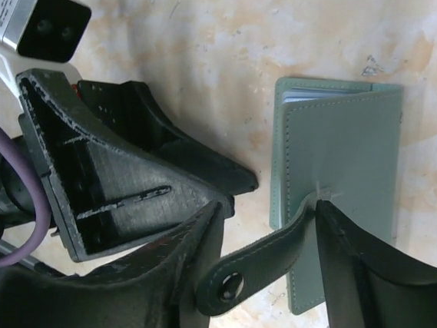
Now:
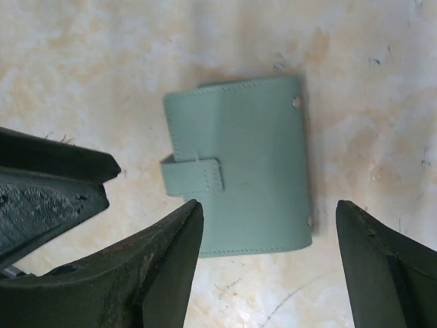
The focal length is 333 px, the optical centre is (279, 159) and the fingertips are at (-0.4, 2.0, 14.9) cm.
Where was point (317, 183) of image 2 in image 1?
[401, 196]
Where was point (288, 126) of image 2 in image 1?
[390, 141]
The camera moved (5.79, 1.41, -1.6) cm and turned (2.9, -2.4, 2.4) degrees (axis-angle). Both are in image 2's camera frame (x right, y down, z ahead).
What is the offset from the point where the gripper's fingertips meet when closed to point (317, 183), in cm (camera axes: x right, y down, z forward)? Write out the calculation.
In image 1: (401, 196)
Lens distortion: small
Corrected for the turn = (401, 196) rotated by (-2.9, 2.4, -2.4) degrees = (420, 208)
Shift in x = 420 - 317 = 103 px
Pixels from centre = 420 - 279 = 141 px
Depth = (focal length * move right - pixels from centre * move ahead) / shift = (333 * 5.79 - 141 * (-1.6)) / 103 = (1928.07 - (-225.6)) / 103 = 2153.67 / 103 = 20.9 cm
Right of the camera = (x - centre x) * depth / focal length = (317 - 279) * 20.9 / 333 = 2.4 cm
Down from the camera = (y - centre y) * depth / focal length = (183 - 159) * 20.9 / 333 = 1.5 cm
Offset = (right, down, depth) - fingertips = (2.4, 1.5, 20.9) - (-0.4, 2.0, 14.9) = (2.8, -0.5, 6.0) cm
If I closed now, would that point be between the fingertips? no
